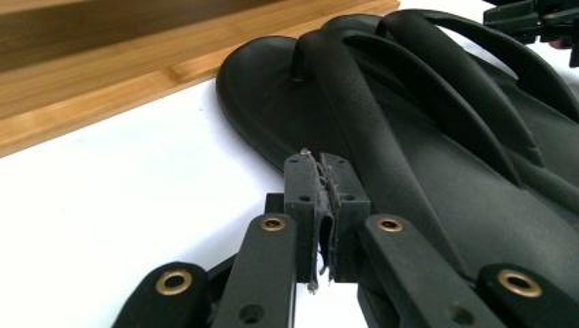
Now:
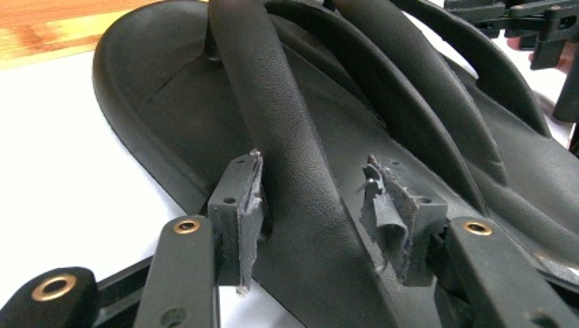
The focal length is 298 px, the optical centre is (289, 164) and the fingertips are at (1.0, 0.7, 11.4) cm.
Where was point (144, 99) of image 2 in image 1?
[257, 111]
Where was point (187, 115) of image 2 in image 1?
[288, 122]
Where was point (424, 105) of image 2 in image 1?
[466, 106]
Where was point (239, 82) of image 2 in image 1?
[332, 97]
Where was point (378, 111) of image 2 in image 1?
[429, 112]
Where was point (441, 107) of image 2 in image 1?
[482, 106]
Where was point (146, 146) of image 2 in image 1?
[268, 145]
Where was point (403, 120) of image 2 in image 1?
[450, 119]
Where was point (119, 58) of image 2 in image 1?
[235, 83]
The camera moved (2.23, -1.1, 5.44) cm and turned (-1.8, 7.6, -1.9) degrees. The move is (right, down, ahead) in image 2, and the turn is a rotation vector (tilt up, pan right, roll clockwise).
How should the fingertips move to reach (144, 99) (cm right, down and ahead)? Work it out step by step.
Same point in image 1: (257, 111)
Lens distortion: small
Without the rotation = (257, 111) rotated by (1.8, -7.6, 1.9) degrees = (218, 98)
Disparity in x = 218 - 144 = 74 px
Pixels from centre = 218 - 289 = -71 px
Depth = (focal length * move right - pixels from centre * move ahead) / disparity = (298 * 2.23 - (-71) * 5.44) / 74 = (664.54 - (-386.24)) / 74 = 1050.78 / 74 = 14.2 cm
Right of the camera = (x - centre x) * depth / focal length = (144 - 289) * 14.2 / 298 = -6.9 cm
Down from the camera = (y - centre y) * depth / focal length = (99 - 164) * 14.2 / 298 = -3.1 cm
Offset = (right, down, depth) - fingertips = (-6.9, -3.1, 14.2) - (1.0, 0.7, 11.4) = (-7.9, -3.8, 2.8) cm
Between the fingers? no
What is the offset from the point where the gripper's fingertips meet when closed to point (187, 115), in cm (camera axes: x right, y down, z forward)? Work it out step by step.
Same point in image 1: (288, 122)
Lens distortion: small
Without the rotation = (288, 122) rotated by (1.8, -7.6, 1.9) degrees = (250, 111)
Disparity in x = 250 - 187 = 63 px
Pixels from centre = 250 - 289 = -39 px
Depth = (focal length * move right - pixels from centre * move ahead) / disparity = (298 * 2.23 - (-39) * 5.44) / 63 = (664.54 - (-212.16)) / 63 = 876.7 / 63 = 13.9 cm
Right of the camera = (x - centre x) * depth / focal length = (187 - 289) * 13.9 / 298 = -4.8 cm
Down from the camera = (y - centre y) * depth / focal length = (115 - 164) * 13.9 / 298 = -2.3 cm
Offset = (right, down, depth) - fingertips = (-4.8, -2.3, 13.9) - (1.0, 0.7, 11.4) = (-5.8, -3.0, 2.5) cm
Between the fingers? no
